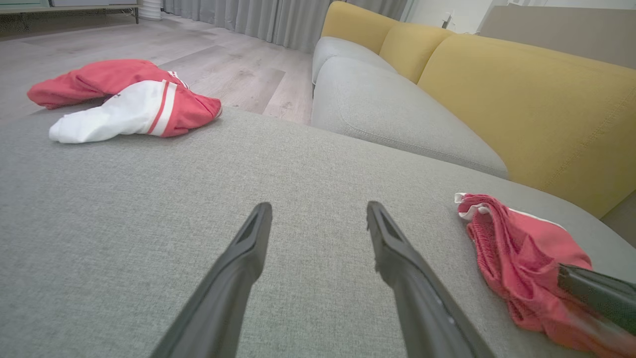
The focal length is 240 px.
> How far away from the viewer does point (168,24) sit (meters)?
That's 2.526 meters.
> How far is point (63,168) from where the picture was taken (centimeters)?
Its depth is about 21.0 centimeters.
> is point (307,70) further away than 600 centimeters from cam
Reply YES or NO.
NO
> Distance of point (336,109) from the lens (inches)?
28.0 inches, roughly.
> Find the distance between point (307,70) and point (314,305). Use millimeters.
2652 millimeters or so.
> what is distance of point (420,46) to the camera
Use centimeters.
Point (420,46) sits about 157.4 centimeters away.
